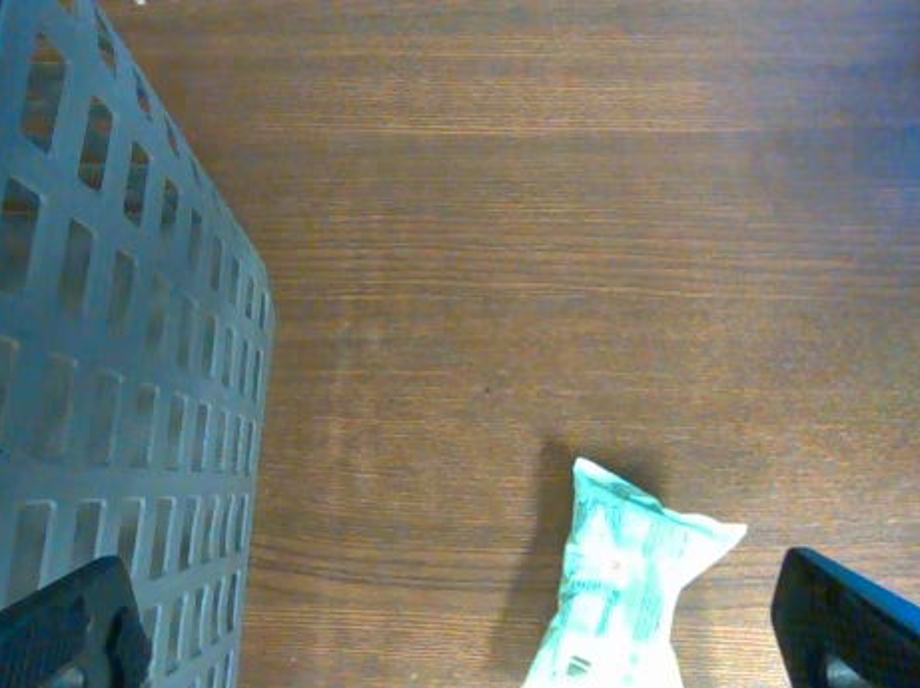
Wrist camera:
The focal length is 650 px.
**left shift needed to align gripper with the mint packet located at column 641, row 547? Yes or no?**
No

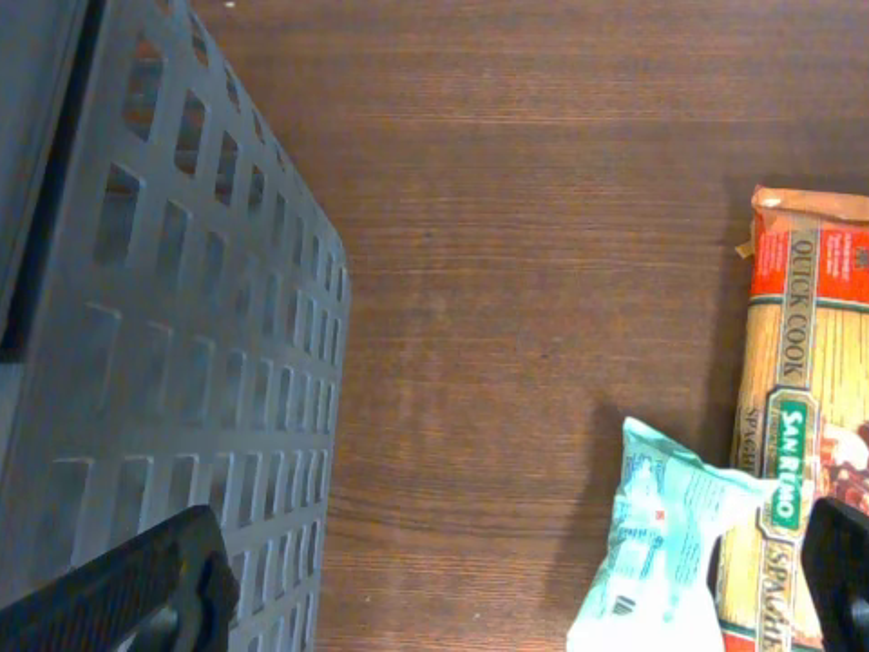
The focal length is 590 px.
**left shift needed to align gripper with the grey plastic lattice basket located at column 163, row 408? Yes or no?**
Yes

